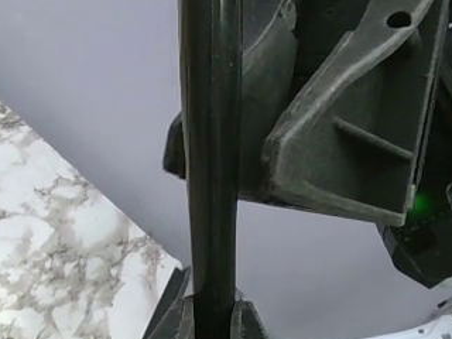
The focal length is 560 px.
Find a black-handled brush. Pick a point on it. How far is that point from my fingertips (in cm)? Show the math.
Where the fingertips would meet: pixel (215, 313), depth ~ 14.9 cm
Black-handled brush: pixel (208, 109), depth ~ 12.5 cm
Ahead = object depth - fingertip depth = 12.5 - 14.9 = -2.4 cm
Right of the fingertips ~ -0.1 cm
Down from the fingertips ~ -4.9 cm
Straight-line distance = sqrt(ahead**2 + right**2 + down**2) = sqrt((-2.4)**2 + (-0.1)**2 + (-4.9)**2) = 5.5 cm
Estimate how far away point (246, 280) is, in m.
0.827
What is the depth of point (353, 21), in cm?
20.2
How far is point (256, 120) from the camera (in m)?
0.181
